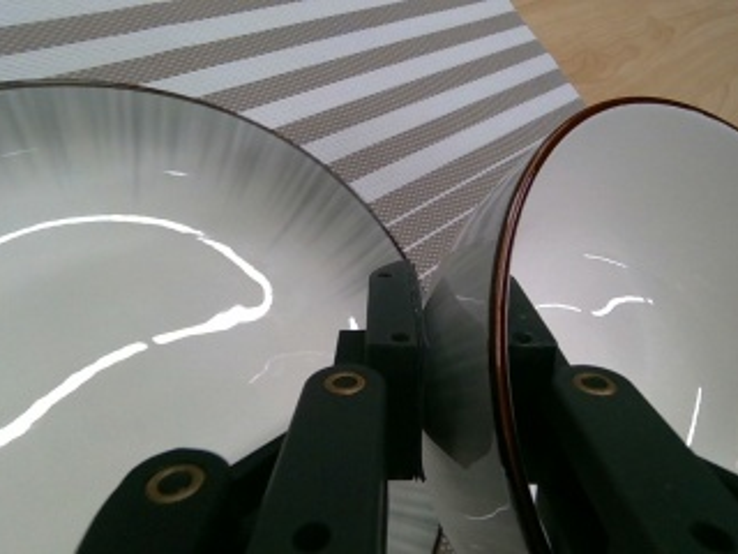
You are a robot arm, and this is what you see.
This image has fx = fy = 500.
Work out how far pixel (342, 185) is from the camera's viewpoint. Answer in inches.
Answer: About 6.6 inches.
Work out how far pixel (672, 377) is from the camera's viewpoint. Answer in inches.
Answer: About 6.5 inches.
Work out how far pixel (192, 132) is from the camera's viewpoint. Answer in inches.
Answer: About 6.4 inches.
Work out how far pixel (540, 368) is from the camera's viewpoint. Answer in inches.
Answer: About 3.0 inches.
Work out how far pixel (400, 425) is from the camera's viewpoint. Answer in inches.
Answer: About 3.2 inches.
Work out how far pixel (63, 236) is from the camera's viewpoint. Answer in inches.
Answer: About 6.0 inches.
